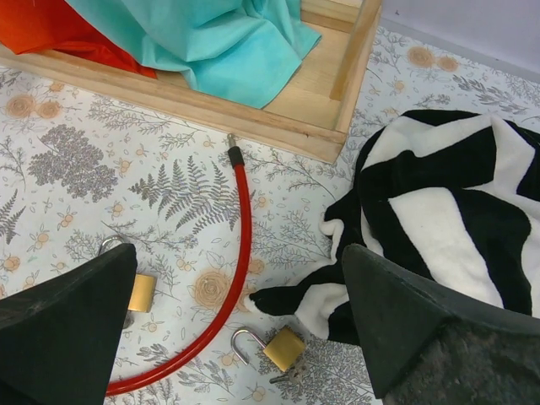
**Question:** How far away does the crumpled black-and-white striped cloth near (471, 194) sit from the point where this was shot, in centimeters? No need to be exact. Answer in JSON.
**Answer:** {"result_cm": 36}

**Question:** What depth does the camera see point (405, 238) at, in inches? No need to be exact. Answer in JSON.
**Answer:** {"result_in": 14}

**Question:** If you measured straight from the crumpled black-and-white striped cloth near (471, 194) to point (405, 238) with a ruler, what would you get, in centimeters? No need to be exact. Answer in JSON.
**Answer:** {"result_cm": 8}

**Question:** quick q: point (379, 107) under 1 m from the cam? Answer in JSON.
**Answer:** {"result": true}

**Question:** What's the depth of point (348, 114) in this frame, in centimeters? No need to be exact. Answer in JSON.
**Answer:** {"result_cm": 45}

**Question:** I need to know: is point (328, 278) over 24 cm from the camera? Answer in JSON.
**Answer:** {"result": true}

